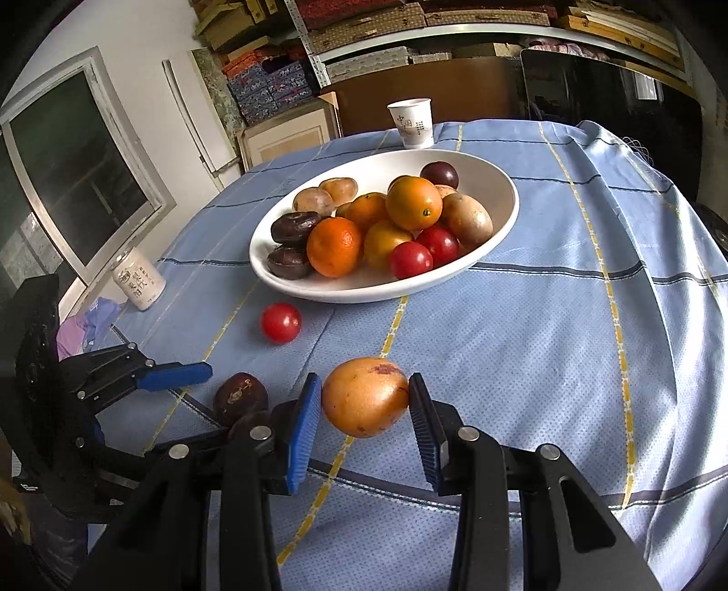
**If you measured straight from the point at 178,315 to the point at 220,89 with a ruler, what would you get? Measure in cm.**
Roughly 167.5 centimeters.

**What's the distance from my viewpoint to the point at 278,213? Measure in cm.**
Close to 29.9 centimeters.

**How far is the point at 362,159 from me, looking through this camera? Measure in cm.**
Maybe 33.1 centimeters.

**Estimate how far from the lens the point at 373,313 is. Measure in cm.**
The point at 373,313 sits about 20.1 centimeters away.

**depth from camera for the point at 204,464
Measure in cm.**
It's 6.5 centimeters away.

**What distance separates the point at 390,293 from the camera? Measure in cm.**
16.5 centimeters.

